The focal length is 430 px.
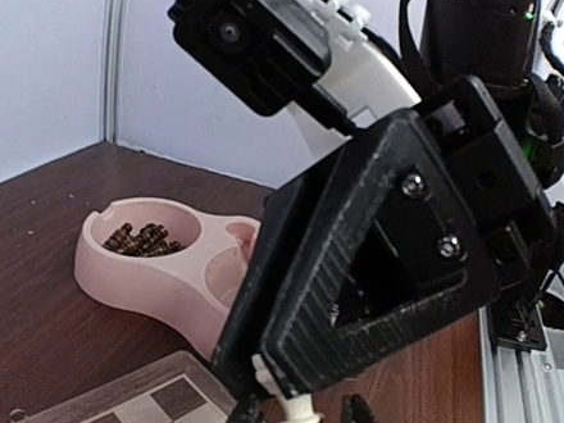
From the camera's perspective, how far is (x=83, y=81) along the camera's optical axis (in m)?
0.743

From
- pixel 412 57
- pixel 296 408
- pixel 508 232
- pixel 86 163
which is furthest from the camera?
pixel 86 163

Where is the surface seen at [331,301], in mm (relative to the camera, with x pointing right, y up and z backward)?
(11, -20, -93)

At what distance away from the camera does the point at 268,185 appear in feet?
2.565

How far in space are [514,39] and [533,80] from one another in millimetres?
45

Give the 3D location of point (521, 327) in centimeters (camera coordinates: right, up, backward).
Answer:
(26.4, -13.2, -41.9)

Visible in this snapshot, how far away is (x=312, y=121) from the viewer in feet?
0.529

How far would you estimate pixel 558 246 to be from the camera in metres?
0.397

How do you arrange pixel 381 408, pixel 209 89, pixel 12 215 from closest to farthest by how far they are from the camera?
pixel 381 408 < pixel 12 215 < pixel 209 89

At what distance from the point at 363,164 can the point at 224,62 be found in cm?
6.2

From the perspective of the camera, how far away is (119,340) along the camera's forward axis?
35.8 centimetres

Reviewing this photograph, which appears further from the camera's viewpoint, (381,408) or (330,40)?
(381,408)

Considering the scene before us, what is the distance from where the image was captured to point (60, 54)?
26.06 inches

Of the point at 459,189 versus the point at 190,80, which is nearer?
the point at 459,189

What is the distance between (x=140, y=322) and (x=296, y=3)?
0.338m

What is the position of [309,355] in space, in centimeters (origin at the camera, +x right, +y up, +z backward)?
(0.6, -3.0, -8.6)

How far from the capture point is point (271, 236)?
12.9 cm

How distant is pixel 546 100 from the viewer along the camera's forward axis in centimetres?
20.0

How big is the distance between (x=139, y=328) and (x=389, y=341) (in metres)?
0.331

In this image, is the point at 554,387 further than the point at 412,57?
Yes

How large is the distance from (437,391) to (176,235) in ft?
1.079

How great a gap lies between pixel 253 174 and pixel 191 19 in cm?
65.5

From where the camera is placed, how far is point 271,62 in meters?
0.134
